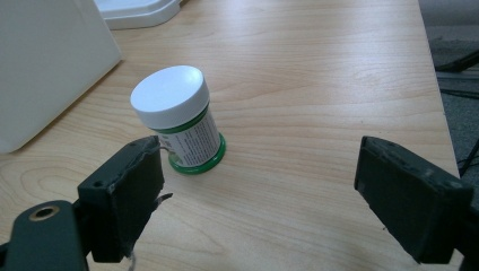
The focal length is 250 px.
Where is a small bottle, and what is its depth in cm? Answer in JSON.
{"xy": [170, 96], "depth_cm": 12.2}
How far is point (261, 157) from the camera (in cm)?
15.3
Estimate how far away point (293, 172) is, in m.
0.14
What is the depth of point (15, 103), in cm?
19.2
